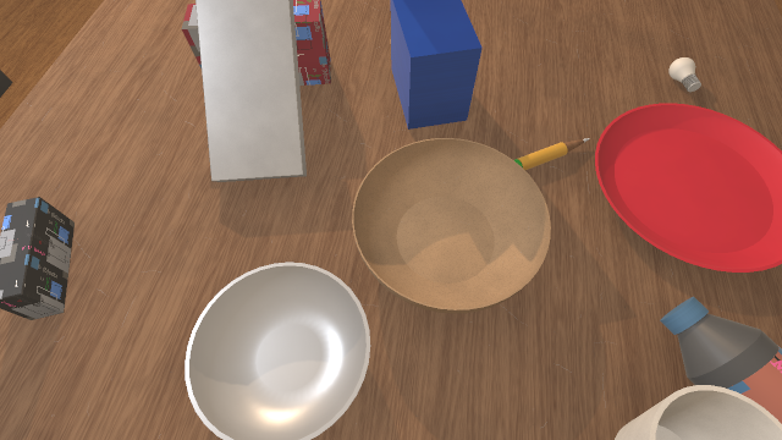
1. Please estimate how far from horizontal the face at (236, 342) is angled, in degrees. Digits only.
32
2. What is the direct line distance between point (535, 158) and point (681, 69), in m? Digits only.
0.215
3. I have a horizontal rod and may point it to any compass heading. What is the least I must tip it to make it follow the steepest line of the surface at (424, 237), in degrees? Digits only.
0
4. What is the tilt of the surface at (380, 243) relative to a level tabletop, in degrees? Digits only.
31
